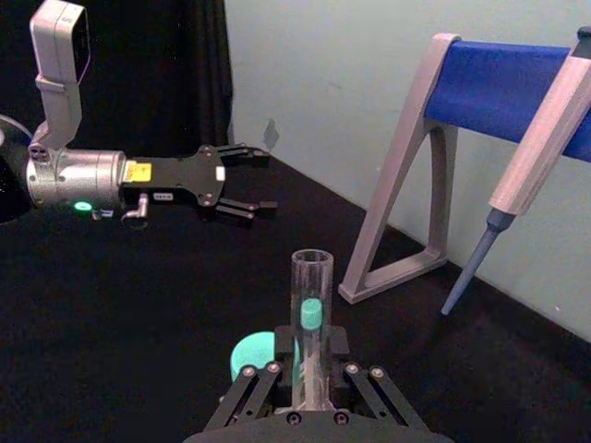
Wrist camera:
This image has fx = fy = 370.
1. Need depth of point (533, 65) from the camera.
I'd say 26.1 cm.
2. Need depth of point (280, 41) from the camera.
I'd say 70.4 cm.
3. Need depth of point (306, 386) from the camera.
I'd say 14.3 cm.
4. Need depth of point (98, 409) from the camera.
I'd say 28.1 cm.
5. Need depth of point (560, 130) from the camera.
I'd say 22.6 cm.
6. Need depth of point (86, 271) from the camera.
I'd say 43.4 cm.
